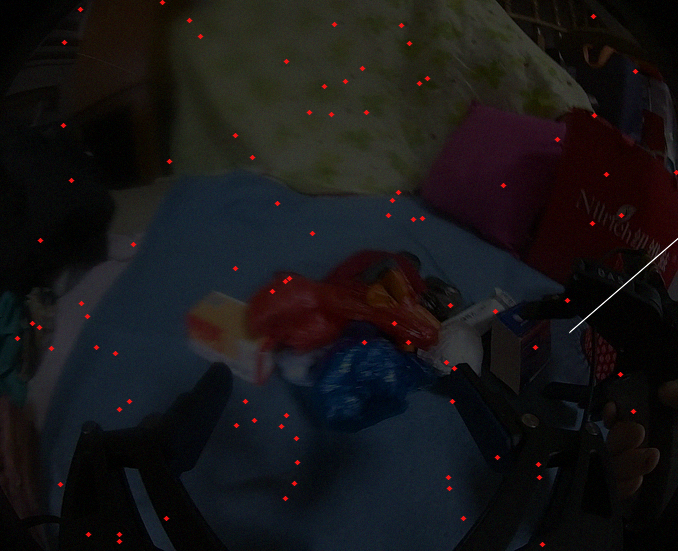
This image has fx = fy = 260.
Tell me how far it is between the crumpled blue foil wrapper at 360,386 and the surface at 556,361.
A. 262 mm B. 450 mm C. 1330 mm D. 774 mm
A
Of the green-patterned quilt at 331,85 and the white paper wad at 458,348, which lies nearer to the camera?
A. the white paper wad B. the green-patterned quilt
A
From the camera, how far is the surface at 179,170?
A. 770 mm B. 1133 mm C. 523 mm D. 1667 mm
A
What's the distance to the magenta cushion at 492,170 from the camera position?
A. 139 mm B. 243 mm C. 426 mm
C
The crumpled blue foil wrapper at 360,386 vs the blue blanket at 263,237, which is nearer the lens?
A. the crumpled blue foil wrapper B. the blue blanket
A
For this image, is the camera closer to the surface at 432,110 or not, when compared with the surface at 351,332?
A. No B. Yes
A
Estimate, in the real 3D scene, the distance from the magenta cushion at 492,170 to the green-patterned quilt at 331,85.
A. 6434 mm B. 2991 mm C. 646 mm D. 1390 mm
C
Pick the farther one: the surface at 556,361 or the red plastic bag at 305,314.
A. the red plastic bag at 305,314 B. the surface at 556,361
B
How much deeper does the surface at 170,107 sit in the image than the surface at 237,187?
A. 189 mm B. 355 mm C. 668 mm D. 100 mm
D
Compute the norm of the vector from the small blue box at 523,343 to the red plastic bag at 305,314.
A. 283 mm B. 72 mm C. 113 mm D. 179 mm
D
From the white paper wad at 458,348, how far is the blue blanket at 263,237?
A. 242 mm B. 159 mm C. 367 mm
C
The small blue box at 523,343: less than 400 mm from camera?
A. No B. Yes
B
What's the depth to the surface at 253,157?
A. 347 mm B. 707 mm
B
